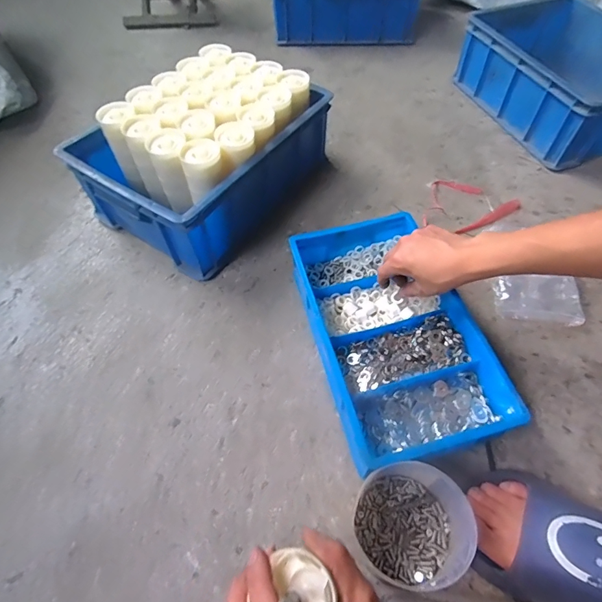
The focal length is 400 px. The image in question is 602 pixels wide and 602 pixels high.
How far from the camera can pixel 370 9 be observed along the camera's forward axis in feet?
3.549

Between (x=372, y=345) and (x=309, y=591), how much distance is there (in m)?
0.322

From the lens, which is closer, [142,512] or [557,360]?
[142,512]

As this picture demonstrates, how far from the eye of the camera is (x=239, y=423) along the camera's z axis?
54.4cm

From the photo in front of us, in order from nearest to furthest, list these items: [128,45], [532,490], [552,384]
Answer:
[532,490], [552,384], [128,45]

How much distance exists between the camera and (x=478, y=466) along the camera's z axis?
501 millimetres

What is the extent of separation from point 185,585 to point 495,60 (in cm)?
109.0

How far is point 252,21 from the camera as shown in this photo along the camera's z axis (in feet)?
4.229

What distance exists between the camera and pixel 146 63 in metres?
1.150

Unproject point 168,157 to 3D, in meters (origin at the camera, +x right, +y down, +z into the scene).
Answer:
(-0.202, -0.219, 0.614)

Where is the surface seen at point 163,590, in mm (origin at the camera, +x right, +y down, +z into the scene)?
(-151, 319, 443)

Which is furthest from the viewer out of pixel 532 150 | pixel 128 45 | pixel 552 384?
pixel 128 45

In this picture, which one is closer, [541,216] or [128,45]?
[541,216]

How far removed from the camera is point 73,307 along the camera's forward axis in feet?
2.171

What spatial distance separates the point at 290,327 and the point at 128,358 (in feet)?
0.811

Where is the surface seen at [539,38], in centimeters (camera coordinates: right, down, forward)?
(54.5, -60.0, 91.9)

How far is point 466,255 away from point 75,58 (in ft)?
4.102

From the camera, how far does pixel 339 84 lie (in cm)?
102.1

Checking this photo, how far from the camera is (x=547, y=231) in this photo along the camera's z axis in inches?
15.89

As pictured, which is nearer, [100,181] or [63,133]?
[100,181]

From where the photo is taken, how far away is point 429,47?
44.97 inches

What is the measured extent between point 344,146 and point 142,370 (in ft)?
2.032

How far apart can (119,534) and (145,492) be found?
0.051 m
